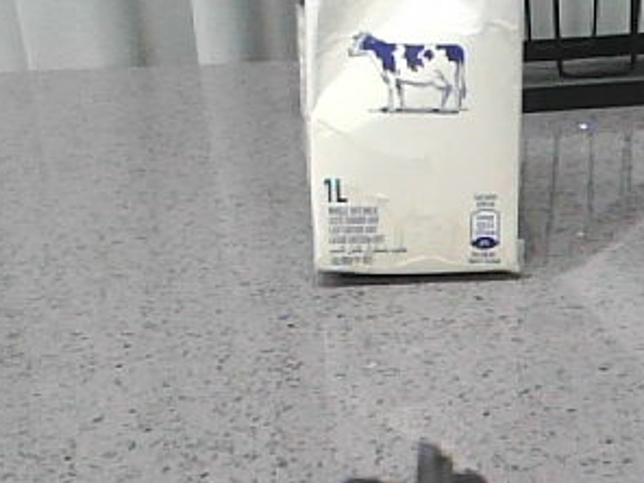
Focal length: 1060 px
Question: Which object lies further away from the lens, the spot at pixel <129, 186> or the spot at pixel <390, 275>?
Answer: spot at pixel <129, 186>

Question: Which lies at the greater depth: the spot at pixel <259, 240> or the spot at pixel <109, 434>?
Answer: spot at pixel <259, 240>

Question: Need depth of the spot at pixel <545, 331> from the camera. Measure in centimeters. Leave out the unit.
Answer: 34.0

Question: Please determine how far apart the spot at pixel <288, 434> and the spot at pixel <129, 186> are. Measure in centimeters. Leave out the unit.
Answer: 25.0

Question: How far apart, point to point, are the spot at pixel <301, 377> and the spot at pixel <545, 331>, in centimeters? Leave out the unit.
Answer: 8.1

